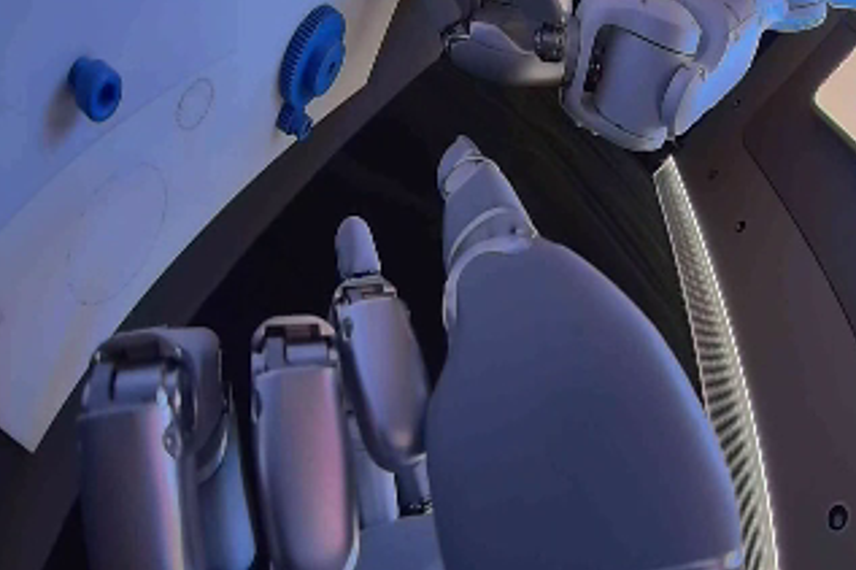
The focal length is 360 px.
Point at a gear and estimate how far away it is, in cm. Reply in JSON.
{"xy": [309, 66], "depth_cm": 20.0}
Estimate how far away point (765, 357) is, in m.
1.163
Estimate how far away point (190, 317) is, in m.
0.253
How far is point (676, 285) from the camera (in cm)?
180.8
